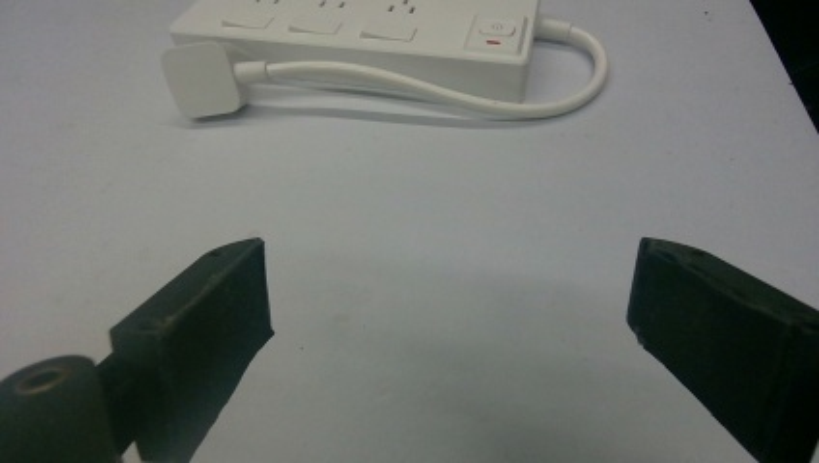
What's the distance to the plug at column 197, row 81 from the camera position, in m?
0.219 m
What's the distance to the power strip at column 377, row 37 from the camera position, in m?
0.228 m
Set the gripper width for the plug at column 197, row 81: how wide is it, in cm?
3.6 cm
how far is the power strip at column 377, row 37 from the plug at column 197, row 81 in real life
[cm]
9.8 cm
